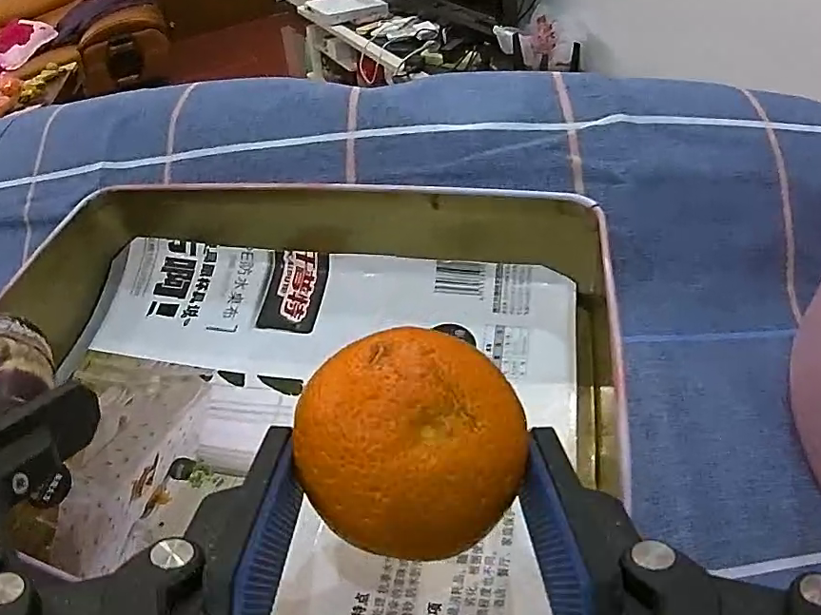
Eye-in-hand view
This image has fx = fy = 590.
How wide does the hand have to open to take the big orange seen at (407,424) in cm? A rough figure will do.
4 centimeters

